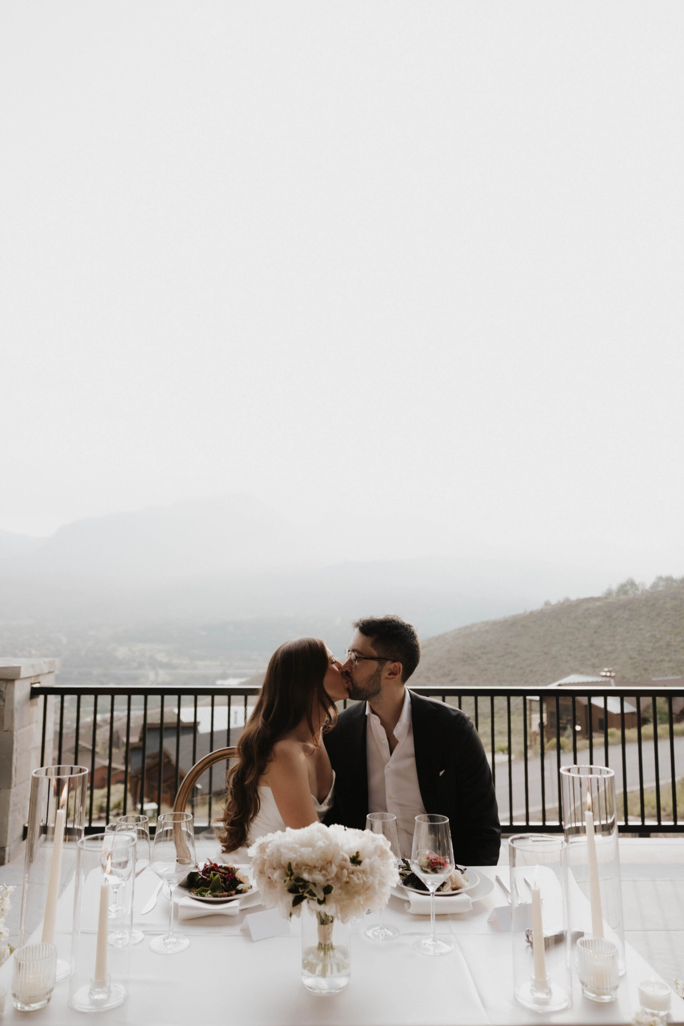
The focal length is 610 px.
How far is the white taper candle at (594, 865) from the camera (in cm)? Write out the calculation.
Edges: (588, 793), (598, 938)
Physical size ≈ 24.6 cm
Size in the image = √((598 - 588)² + (938 - 793)²) = 145 px
Distance from the camera = focal length × physical size / size in the image = 610 × 24.6 / 145 = 103.5 cm
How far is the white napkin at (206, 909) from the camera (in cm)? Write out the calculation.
Edges: (178, 907), (240, 907)
Physical size ≈ 13.5 cm
Size in the image = 240 - 178 = 62 px
Distance from the camera = focal length × physical size / size in the image = 610 × 13.5 / 62 = 132.8 cm
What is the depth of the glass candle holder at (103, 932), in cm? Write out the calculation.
Edges: (106, 832), (97, 1011)
Physical size ≈ 30.1 cm
Size in the image = √((106 - 97)² + (1011 - 832)²) = 179 px
Distance from the camera = focal length × physical size / size in the image = 610 × 30.1 / 179 = 102.6 cm
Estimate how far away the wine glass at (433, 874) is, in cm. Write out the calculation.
Edges: (431, 814), (431, 955)
Physical size ≈ 28.4 cm
Size in the image = 955 - 814 = 141 px
Distance from the camera = focal length × physical size / size in the image = 610 × 28.4 / 141 = 122.9 cm
